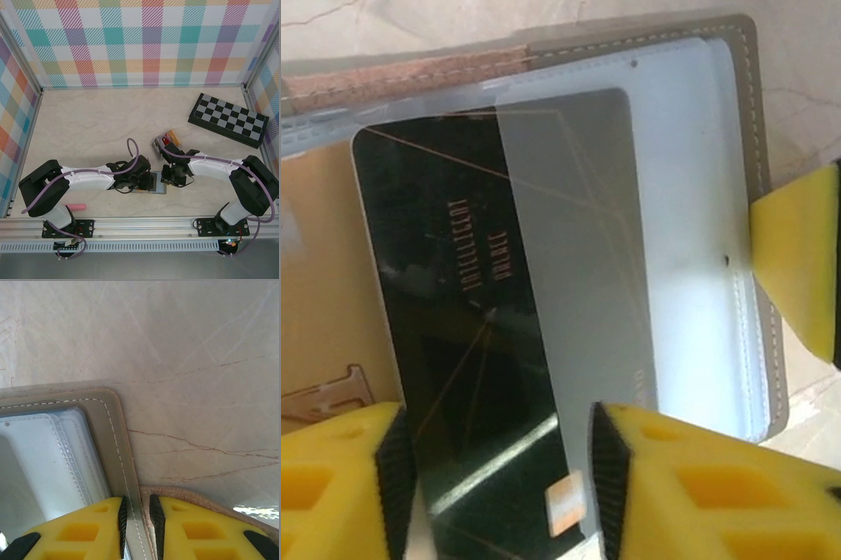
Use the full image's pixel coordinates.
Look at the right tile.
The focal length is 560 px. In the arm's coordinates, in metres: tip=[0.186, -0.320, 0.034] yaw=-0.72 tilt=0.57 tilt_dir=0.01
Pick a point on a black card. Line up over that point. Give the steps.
Black card: at (459, 349)
Going straight down, the gripper lands at: (489, 418)
Gap right in the picture: about -0.005 m
Gap up in the picture: about 0.014 m
Picture right, in the arm's axes = (cos(yaw), sin(yaw)) = (cos(-0.72), sin(-0.72)) = (0.752, -0.659)
Picture up, in the arm's axes = (-sin(yaw), cos(yaw)) = (0.659, 0.752)
Move = gap right * picture right + gap up * picture up = -0.005 * (0.752, -0.659) + 0.014 * (0.659, 0.752) = (0.005, 0.014) m
Target = tip + move = (0.186, -0.320) + (0.005, 0.014) = (0.191, -0.306) m
Distance to move = sqrt(0.005^2 + 0.014^2) = 0.015 m
Lined up already (within 0.02 m)? 0.015 < 0.02, so yes
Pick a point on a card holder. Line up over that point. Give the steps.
Card holder: at (685, 151)
Going straight down, the gripper lands at: (489, 418)
Gap right in the picture: about 0.045 m
Gap up in the picture: about 0.047 m
Picture right, in the arm's axes = (cos(yaw), sin(yaw)) = (cos(-0.72), sin(-0.72)) = (0.752, -0.659)
Picture up, in the arm's axes = (-sin(yaw), cos(yaw)) = (0.659, 0.752)
Move = gap right * picture right + gap up * picture up = 0.045 * (0.752, -0.659) + 0.047 * (0.659, 0.752) = (0.065, 0.006) m
Target = tip + move = (0.186, -0.320) + (0.065, 0.006) = (0.251, -0.314) m
Distance to move = sqrt(0.065^2 + 0.006^2) = 0.065 m
Lined up already (within 0.02 m)? 0.065 >= 0.02, so no
